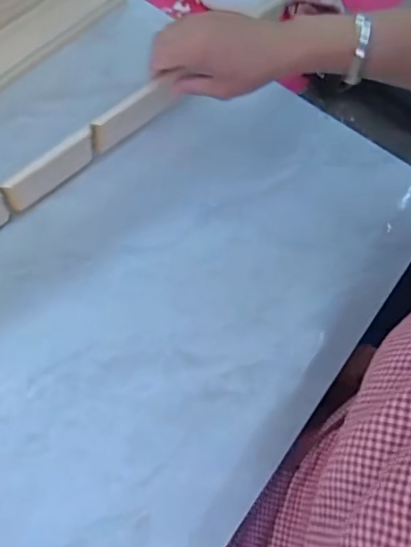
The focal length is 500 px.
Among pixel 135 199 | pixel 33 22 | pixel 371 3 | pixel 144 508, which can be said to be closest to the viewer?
pixel 144 508

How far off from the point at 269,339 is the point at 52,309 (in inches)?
7.83

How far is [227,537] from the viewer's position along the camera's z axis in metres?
0.422

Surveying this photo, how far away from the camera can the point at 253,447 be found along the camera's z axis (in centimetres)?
44.4

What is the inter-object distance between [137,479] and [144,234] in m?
0.212

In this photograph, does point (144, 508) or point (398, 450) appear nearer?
point (398, 450)

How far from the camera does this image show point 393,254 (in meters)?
0.538

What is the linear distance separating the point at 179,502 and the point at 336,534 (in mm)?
188

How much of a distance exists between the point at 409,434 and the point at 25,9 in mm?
590

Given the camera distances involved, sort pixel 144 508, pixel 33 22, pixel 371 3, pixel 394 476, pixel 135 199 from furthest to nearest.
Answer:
1. pixel 371 3
2. pixel 33 22
3. pixel 135 199
4. pixel 144 508
5. pixel 394 476

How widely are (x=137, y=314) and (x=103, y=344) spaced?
0.135ft

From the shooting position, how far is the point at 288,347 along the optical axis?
483 millimetres

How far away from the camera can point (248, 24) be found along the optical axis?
1.384 feet

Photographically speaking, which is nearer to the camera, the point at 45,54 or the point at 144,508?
the point at 144,508

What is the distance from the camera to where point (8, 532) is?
0.401 m

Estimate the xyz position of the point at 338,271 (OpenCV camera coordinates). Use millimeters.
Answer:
(131, -6, 522)

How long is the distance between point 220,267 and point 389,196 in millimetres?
214

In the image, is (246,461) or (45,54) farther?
(45,54)

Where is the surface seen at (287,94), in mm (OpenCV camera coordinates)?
(100, -221, 598)

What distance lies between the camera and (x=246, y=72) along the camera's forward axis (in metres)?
0.434

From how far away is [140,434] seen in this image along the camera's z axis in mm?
441

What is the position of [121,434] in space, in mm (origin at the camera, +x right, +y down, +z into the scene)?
(-71, 129, 438)

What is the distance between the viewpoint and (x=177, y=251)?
503mm
